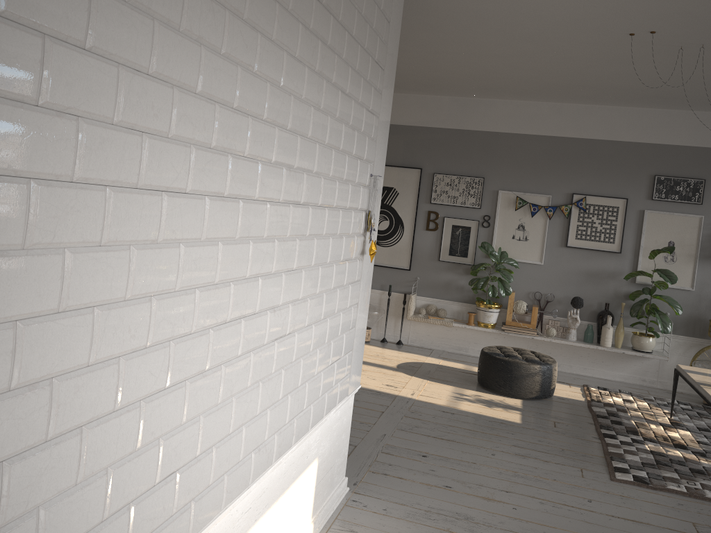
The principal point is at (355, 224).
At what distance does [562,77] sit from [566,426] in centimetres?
313

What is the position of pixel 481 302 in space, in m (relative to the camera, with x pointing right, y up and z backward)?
(1.45, -0.89, -7.06)

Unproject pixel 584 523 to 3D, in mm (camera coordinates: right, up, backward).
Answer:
(1247, -1626, -3339)

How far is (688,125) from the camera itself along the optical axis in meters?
6.57

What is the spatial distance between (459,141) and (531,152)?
0.83 m

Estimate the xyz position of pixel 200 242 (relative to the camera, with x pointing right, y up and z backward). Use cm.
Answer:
(-40, -5, -158)

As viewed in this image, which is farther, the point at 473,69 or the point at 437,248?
the point at 437,248

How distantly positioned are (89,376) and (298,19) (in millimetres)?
1301

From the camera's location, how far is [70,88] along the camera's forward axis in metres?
1.08

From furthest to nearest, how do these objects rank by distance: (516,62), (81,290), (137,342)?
(516,62), (137,342), (81,290)

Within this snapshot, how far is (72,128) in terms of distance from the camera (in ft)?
3.59

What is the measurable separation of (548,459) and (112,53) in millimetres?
4027

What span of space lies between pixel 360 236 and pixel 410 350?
4304 millimetres

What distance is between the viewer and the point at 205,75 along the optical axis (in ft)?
4.90

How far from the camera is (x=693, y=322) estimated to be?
258 inches

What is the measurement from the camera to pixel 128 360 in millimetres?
1333

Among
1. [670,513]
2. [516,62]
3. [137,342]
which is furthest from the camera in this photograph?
[516,62]

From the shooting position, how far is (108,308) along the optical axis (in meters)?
1.25

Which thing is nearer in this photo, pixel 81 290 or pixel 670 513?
pixel 81 290

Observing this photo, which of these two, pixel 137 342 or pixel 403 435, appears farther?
pixel 403 435

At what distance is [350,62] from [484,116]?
16.0 feet

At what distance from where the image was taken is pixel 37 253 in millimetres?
1052

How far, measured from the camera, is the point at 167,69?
4.41ft
